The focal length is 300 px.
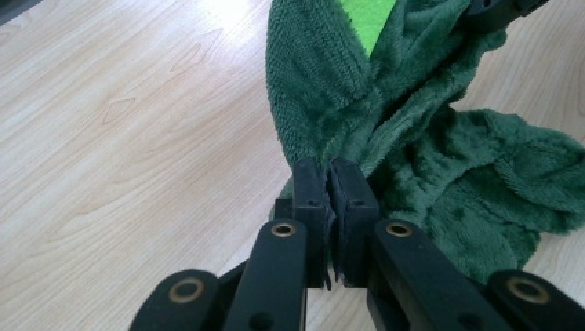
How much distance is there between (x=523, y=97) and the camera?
0.708 feet

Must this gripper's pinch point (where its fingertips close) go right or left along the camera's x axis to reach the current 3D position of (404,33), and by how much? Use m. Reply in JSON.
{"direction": "right", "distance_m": 0.033}

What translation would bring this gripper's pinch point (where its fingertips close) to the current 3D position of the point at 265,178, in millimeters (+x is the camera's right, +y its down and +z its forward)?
(-28, 1, 91)

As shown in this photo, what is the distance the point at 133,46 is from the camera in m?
0.270

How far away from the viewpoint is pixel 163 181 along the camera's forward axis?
0.209 m

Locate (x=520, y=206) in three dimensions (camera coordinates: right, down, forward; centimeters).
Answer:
(12.2, 2.2, 15.9)

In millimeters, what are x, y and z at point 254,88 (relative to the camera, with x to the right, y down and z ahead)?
(-30, -61, 239)

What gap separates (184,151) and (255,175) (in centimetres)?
5.8

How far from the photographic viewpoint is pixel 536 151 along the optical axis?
163 mm

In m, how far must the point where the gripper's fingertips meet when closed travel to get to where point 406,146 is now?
0.093

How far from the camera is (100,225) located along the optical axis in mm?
199

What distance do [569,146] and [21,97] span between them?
0.393 meters

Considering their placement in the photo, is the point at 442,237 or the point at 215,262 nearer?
the point at 442,237

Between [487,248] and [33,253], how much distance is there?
271mm

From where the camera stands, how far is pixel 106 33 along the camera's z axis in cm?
28.0

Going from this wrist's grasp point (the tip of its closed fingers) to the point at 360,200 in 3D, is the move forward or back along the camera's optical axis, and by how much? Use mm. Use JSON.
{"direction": "back", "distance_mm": 36}

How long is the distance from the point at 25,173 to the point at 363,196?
259 mm

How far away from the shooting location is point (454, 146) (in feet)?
0.572

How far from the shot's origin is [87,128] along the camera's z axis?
0.767ft

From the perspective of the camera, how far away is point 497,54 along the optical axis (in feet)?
0.771

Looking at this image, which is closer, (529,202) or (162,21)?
(529,202)

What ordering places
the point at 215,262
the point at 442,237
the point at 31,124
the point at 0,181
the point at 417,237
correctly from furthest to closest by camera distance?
the point at 31,124 > the point at 0,181 > the point at 215,262 > the point at 442,237 > the point at 417,237

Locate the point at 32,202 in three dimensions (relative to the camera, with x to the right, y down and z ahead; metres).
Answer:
(-0.184, 0.026, 0.210)

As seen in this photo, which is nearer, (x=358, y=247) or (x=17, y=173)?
(x=358, y=247)

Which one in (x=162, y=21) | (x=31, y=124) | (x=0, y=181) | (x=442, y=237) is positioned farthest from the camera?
(x=162, y=21)

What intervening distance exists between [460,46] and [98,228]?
23.1cm

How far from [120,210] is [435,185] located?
0.200 m
